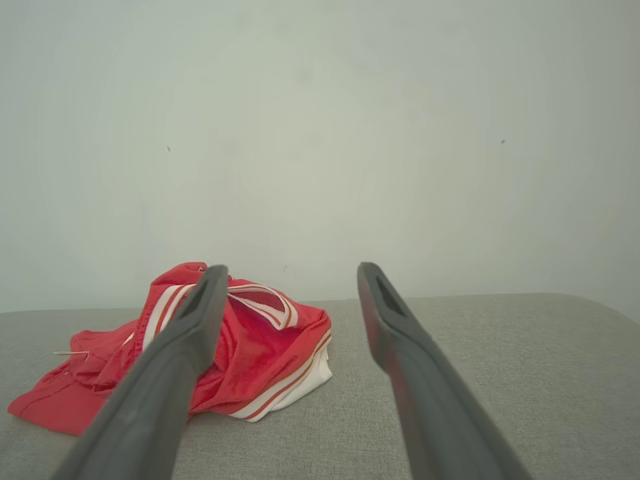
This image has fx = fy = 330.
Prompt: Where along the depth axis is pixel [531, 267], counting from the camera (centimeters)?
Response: About 58.4 centimeters

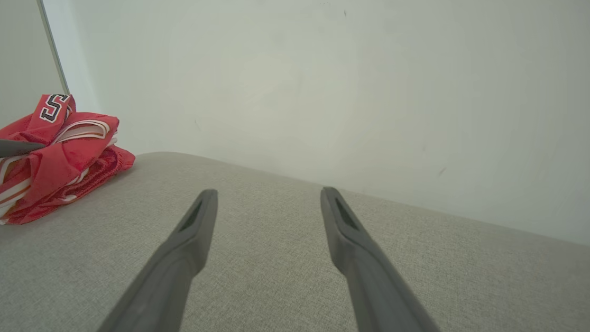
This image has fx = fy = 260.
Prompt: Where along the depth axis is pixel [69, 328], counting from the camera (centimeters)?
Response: About 15.8 centimeters

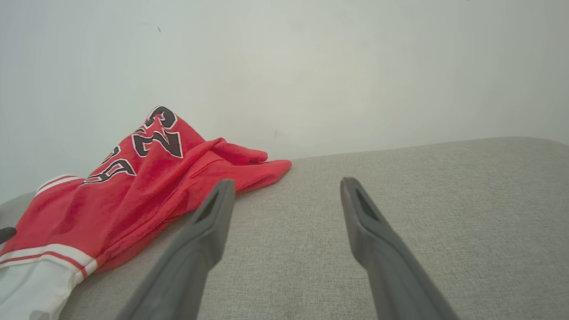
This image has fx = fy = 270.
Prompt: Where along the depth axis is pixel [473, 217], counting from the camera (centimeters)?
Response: About 24.3 centimeters

